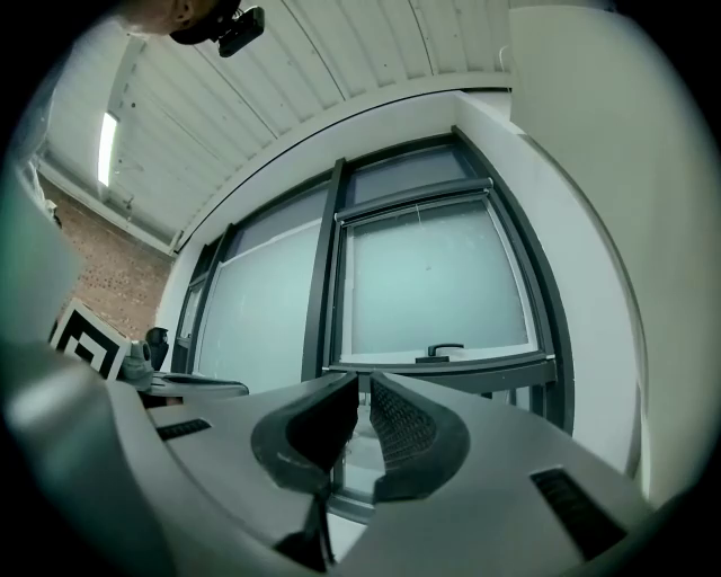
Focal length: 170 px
At what distance from the camera does pixel (483, 214) appear? Measure in m.

0.68 meters

i need the depth for pixel (227, 249)
Measure in m.

1.71 meters

Distance of pixel (210, 325) from the lens? Measure in m.

1.30 meters

How far does pixel (312, 205) lie from the point of view of this shot? Measure in m.

1.31 meters

Please report how much more distance separates the camera from pixel (264, 220) than from pixel (343, 239). Measure in m.

0.74 meters

From where this photo was taken, how far away is pixel (488, 168)? Measure in m.

0.64 meters

Can you measure pixel (343, 239) to pixel (210, 325)? Measure in m.

1.55 meters

